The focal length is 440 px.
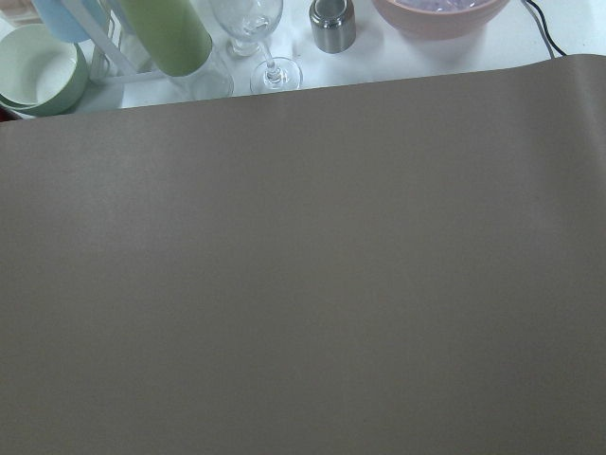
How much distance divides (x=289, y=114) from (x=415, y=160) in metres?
0.137

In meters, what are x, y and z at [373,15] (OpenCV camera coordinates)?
(0.091, -0.280, 0.575)

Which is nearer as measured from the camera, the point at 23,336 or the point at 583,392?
the point at 583,392

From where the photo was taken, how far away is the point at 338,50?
0.565 metres

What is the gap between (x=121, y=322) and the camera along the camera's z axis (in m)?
0.419

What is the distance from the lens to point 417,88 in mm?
439

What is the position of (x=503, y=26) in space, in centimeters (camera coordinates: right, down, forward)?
(24.8, -25.3, 54.4)

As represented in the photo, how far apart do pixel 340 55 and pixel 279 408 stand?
16.83 inches

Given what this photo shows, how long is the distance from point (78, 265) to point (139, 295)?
0.077 m

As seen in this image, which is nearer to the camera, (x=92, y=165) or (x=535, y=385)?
(x=535, y=385)

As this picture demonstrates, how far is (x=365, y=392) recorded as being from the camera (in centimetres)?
36.8

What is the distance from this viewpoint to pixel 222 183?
0.444 meters

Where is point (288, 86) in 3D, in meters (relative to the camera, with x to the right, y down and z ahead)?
(-0.019, -0.182, 0.561)

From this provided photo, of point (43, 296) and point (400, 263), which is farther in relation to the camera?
point (43, 296)

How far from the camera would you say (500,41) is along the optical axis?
1.762 ft

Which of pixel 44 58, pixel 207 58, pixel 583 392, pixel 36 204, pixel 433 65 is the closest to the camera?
pixel 583 392

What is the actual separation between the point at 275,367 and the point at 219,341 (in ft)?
0.186

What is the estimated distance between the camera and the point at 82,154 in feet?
1.576

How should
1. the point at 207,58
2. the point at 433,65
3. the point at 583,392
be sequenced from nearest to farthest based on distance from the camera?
the point at 583,392 < the point at 207,58 < the point at 433,65

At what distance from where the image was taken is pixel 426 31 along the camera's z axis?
499mm

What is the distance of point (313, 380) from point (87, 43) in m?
0.562

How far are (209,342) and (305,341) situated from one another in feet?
0.288

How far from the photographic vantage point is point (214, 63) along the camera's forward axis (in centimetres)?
52.3
